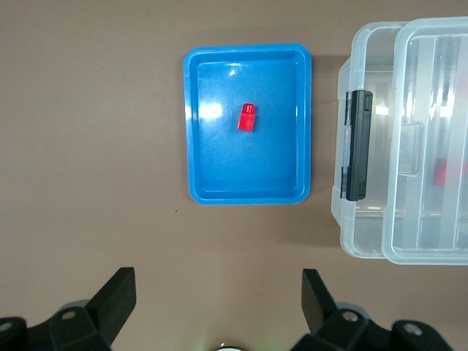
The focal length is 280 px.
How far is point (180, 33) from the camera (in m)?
0.603
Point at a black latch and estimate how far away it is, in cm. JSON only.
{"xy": [353, 170], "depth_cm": 46.6}
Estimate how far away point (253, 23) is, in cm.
59.5
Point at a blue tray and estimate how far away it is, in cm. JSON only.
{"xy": [238, 167], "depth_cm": 64.3}
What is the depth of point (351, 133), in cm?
46.3
